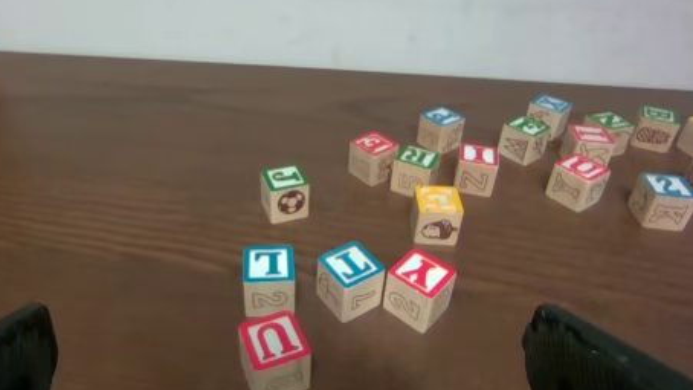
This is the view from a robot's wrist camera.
Query: What is the separation between the fingertips and the block at (420, 286)?
Result: 204 mm
